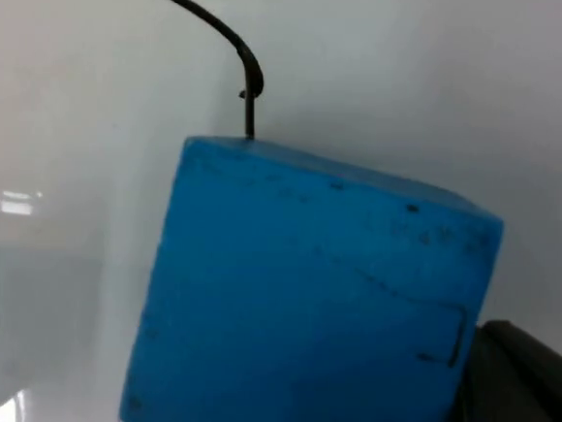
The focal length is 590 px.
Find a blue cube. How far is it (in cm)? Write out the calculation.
Position in the image: (316, 296)
Edge pixels: (152, 271), (469, 349)
Size in pixels = √((469 − 152)² + (349 − 271)²) = 326 px
Physical size ≈ 5.1 cm
Distance from the camera = focal length × physical size ÷ size in pixels = 590 × 5.1 ÷ 326 = 9.2 cm
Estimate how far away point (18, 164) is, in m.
0.152
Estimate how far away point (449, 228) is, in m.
0.089
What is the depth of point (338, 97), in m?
0.138
